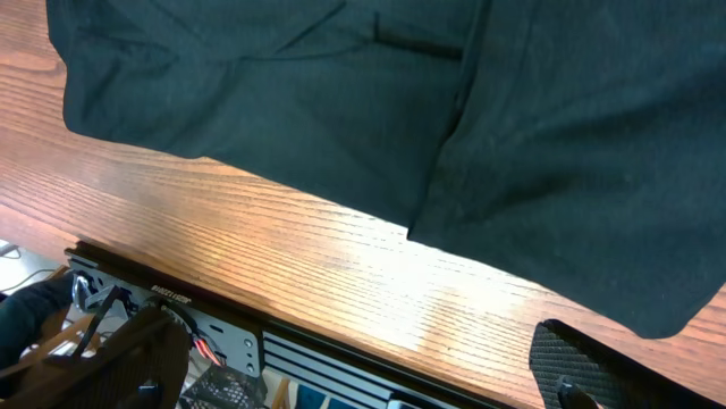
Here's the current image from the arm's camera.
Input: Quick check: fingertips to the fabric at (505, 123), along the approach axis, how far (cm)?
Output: Something like 12.6 centimeters.
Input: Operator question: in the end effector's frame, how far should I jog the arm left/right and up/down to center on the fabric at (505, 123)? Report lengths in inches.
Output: Shift 3.1 inches to the right and 1.1 inches up.
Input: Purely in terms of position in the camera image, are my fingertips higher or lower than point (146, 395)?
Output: The fingertips are higher in the camera image.
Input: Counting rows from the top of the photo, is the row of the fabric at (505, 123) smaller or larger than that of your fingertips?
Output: The row number is smaller for the fabric at (505, 123).
